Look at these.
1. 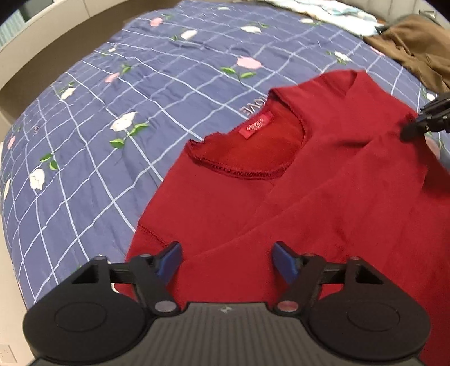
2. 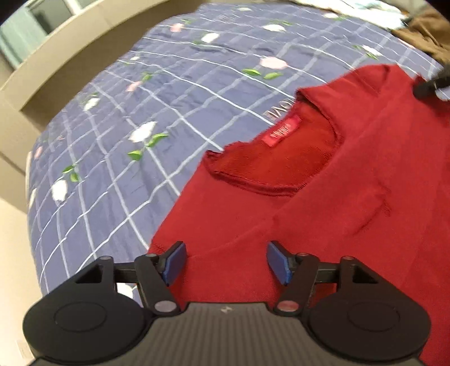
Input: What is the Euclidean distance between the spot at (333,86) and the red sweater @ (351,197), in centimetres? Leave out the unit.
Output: 18.6
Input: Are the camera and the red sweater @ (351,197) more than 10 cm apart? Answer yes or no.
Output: Yes
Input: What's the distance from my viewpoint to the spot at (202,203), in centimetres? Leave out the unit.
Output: 19.9
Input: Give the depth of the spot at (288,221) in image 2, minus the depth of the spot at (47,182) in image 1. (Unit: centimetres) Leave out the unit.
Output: -8.7
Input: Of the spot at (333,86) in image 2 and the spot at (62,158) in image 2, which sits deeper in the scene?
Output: spot at (62,158) in image 2
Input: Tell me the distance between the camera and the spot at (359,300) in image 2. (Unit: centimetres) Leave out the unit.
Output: 5.5
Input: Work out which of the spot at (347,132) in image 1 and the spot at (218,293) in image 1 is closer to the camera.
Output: spot at (218,293) in image 1
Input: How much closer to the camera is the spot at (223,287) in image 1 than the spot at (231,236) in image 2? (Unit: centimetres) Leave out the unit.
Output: 2.5
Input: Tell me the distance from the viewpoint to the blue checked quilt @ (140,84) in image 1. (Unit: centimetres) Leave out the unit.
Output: 34.0
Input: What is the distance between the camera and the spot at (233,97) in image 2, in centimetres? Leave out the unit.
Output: 28.3
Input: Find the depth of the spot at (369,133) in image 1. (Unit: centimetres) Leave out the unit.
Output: 22.1
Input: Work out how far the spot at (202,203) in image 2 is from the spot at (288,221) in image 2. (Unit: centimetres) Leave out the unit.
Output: 8.2
